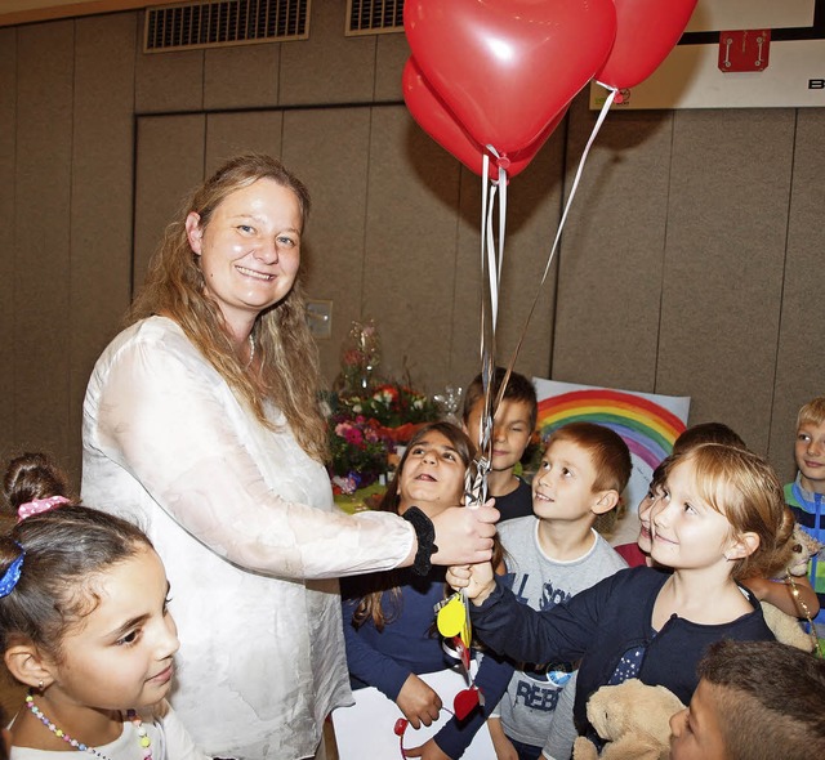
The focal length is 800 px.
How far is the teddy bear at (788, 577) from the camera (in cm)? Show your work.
Edges: (795, 525), (803, 649)
Real size ≈ 22.9 cm
Size in the image = √((803 − 795)² + (649 − 525)²) = 124 px
Distance from the camera = focal length × real size ÷ size in the image = 800 × 22.9 ÷ 124 = 147.7 cm
